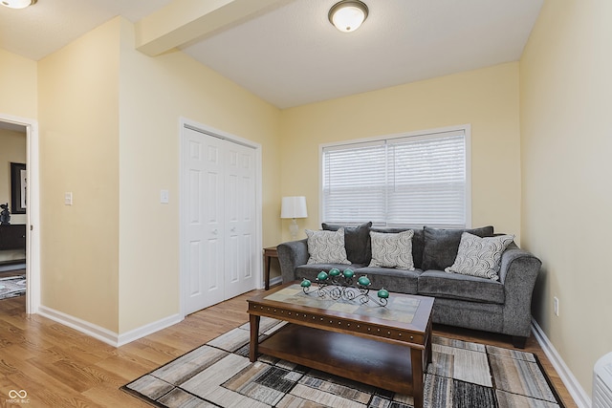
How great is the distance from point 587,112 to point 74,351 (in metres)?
3.73

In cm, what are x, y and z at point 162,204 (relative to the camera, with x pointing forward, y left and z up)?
(279, 134, 0)

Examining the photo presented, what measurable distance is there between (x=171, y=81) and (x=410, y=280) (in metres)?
2.96

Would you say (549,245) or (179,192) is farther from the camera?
(179,192)

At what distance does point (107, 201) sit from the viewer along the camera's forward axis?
8.26 feet

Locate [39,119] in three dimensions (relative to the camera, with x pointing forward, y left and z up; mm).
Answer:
(3115, 2765, 874)

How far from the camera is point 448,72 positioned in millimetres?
3434

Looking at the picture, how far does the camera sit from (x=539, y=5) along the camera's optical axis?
7.59 ft

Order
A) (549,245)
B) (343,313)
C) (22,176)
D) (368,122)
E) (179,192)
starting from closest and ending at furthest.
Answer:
(343,313) < (549,245) < (179,192) < (368,122) < (22,176)

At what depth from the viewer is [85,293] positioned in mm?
2693

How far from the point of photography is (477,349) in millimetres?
2293

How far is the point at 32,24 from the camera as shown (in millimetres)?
2506

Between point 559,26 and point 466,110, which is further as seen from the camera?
point 466,110

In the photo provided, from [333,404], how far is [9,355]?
240 centimetres

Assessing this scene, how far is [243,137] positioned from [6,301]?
3396 mm

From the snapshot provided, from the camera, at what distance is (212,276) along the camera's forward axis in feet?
11.2

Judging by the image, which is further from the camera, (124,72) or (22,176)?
(22,176)

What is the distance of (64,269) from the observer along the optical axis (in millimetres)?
2893

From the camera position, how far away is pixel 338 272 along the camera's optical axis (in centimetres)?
225

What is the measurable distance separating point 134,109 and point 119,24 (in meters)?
0.68

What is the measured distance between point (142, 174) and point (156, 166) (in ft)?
0.55

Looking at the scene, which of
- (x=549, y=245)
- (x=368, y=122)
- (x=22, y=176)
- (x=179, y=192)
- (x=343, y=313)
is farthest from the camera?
(x=22, y=176)

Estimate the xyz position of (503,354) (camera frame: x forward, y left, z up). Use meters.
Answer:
(2.21, -1.45, -1.11)
